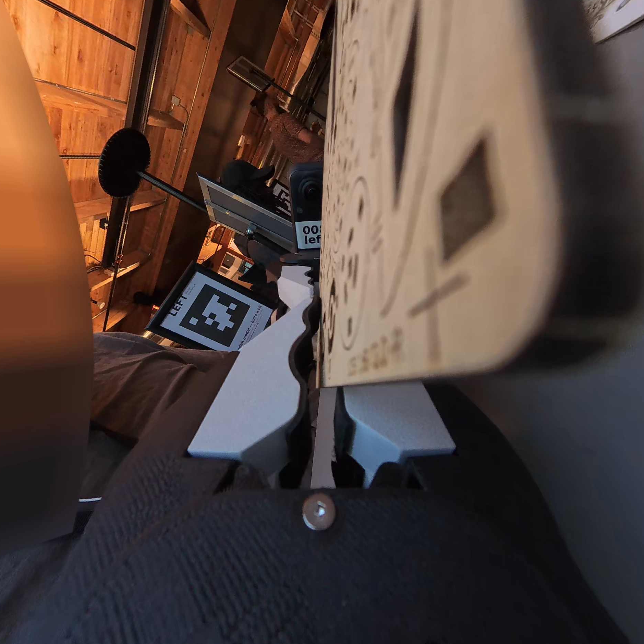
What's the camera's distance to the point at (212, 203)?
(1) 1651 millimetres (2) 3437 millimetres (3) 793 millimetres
(3) 793 millimetres
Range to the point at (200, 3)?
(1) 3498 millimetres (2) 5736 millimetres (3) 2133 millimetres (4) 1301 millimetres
(1) 3498 millimetres
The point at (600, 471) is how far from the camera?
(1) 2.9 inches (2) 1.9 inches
(1) 2.9 inches
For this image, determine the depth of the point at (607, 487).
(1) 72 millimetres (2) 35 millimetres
(1) 72 millimetres
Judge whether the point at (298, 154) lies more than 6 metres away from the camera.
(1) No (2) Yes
(1) No
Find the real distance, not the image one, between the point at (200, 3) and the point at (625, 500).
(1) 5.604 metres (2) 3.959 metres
(1) 5.604 metres
